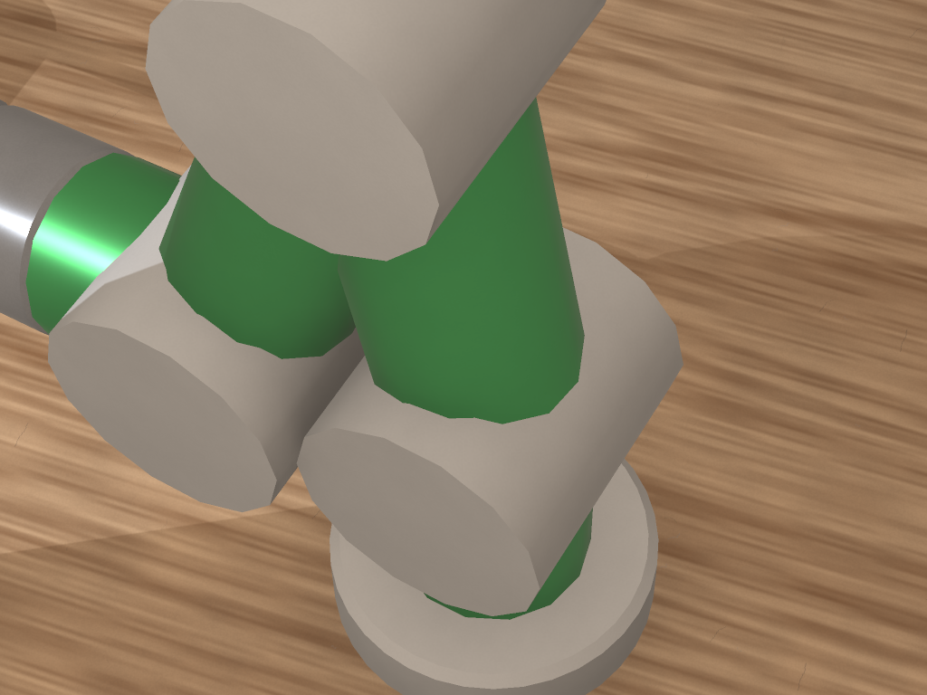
Weighing pixel (132, 49) against pixel (425, 638) for camera distance, the nearer is pixel (425, 638).
The z-distance from the camera to pixel (552, 592) is 82.6 centimeters.
The Euclidean distance from pixel (552, 592) to pixel (225, 49) measures 30.1 centimeters.
